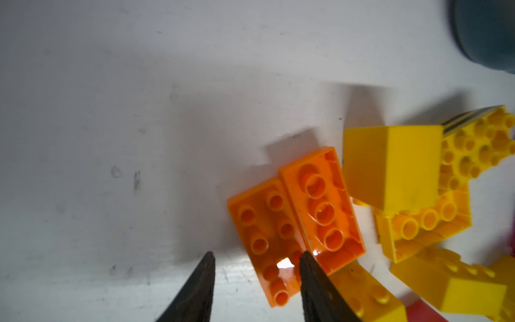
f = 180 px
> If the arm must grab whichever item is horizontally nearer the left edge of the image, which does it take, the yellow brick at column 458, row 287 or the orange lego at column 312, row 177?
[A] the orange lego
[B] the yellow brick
[A]
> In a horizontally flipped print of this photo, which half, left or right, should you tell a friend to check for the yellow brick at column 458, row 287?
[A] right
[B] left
[B]
